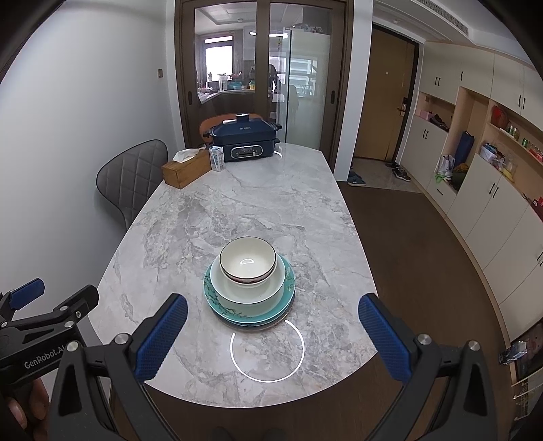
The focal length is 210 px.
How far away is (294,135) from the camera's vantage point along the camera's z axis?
204.3 cm

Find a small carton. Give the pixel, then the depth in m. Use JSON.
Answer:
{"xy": [216, 158], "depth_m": 0.844}

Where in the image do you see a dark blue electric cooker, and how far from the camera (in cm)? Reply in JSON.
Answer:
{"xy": [245, 140], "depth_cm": 88.4}

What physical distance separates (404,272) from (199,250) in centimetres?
151.6

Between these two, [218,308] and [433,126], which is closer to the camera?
[218,308]

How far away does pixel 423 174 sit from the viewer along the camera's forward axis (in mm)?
2284

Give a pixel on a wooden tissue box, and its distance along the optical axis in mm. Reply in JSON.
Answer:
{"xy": [185, 168], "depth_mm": 766}

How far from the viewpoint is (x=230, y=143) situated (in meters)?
0.876

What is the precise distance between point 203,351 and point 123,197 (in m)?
0.925

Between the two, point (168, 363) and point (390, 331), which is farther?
point (168, 363)

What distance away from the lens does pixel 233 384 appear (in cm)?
32.0

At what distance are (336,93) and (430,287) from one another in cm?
192.2

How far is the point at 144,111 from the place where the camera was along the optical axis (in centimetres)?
113.5

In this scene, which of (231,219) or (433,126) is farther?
(433,126)

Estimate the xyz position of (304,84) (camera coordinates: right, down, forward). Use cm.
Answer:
(31.4, -147.5, 162.7)

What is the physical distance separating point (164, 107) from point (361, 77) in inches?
72.18

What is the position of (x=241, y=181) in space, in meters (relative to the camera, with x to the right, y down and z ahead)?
(-0.126, -0.217, 0.822)

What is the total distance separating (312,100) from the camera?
174.9cm

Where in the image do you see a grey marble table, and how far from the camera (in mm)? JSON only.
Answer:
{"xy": [258, 210], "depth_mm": 690}

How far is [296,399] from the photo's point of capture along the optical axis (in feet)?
0.989

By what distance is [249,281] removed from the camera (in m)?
0.385
